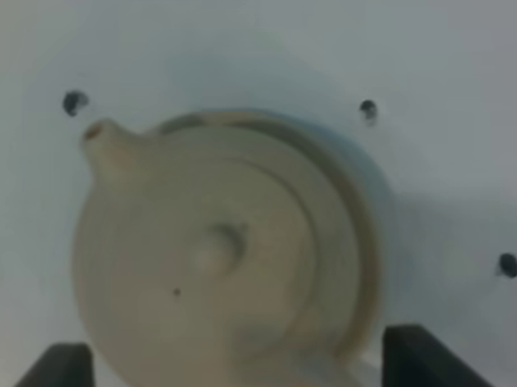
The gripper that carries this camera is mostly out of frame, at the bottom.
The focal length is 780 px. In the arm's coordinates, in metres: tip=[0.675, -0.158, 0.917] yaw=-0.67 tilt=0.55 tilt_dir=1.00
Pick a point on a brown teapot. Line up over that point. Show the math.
Brown teapot: pixel (214, 264)
Where the gripper would land: (220, 335)
Offset right in the image ≈ -0.002 m
Offset up in the image ≈ 0.019 m
Image right, in the arm's axes = (cos(yaw), sin(yaw)) = (cos(-0.67), sin(-0.67)) = (0.784, -0.621)
Image up, in the arm's axes = (-sin(yaw), cos(yaw)) = (0.621, 0.784)
Move = offset right × image right + offset up × image up = -0.002 × (0.784, -0.621) + 0.019 × (0.621, 0.784) = (0.010, 0.016) m
Goal = tip + move = (0.675, -0.158) + (0.010, 0.016) = (0.685, -0.142) m
Length of the move = √(0.010² + 0.016²) = 0.019 m
Lined up before the move (within 0.02 m)? 0.019 < 0.02, so yes
